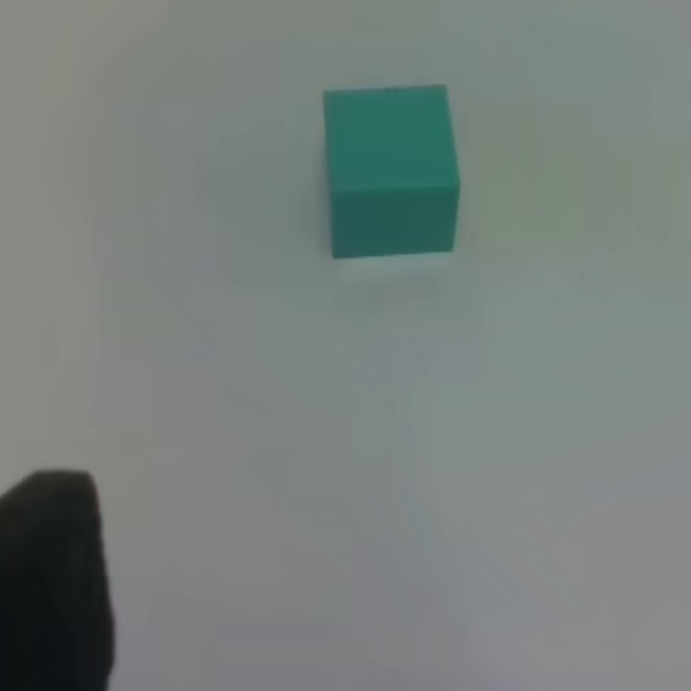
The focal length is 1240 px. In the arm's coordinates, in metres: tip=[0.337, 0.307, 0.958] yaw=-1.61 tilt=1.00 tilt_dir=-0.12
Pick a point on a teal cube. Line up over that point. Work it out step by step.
Teal cube: at (390, 171)
Spot straight below the gripper: below the picture
Error right in the picture ≈ -0.010 m
Error up in the picture ≈ 0.177 m
Picture right, in the arm's axes = (cos(yaw), sin(yaw)) = (cos(-1.61), sin(-1.61)) = (-0.039, -0.999)
Picture up, in the arm's axes = (-sin(yaw), cos(yaw)) = (0.999, -0.039)
Move = error right × picture right + error up × picture up = -0.010 × (-0.039, -0.999) + 0.177 × (0.999, -0.039) = (0.177, 0.003) m
Target = tip + move = (0.337, 0.307) + (0.177, 0.003) = (0.514, 0.310) m
Length of the move = √(0.177² + 0.003²) = 0.177 m
Lined up before the move (within 0.02 m)? 0.177 ≥ 0.02, so no
